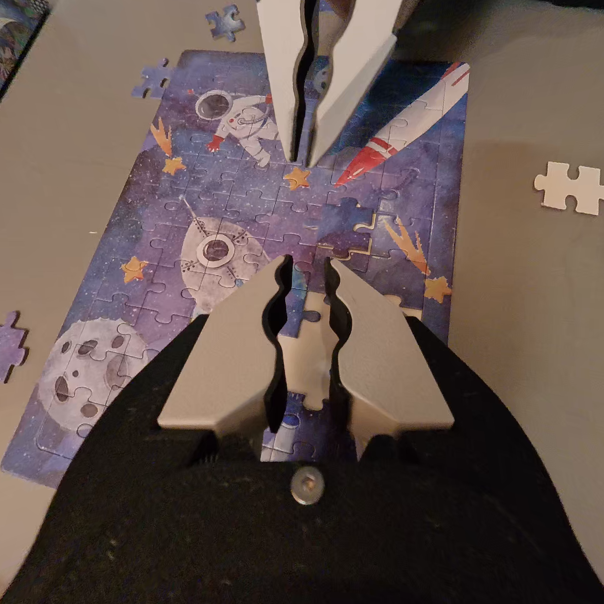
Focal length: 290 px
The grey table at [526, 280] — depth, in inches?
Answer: 5.8 in
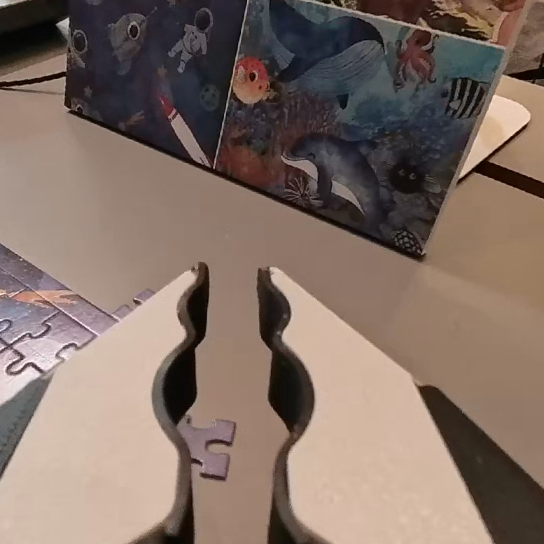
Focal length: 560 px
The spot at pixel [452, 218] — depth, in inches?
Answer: 14.4 in
